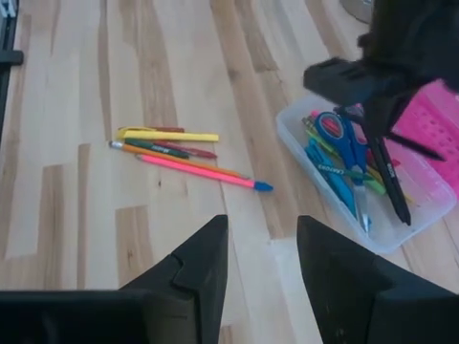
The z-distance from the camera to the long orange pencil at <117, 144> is 0.41m.
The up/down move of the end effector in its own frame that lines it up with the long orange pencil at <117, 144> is 0.05m down.
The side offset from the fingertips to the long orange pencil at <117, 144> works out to 0.17m left.
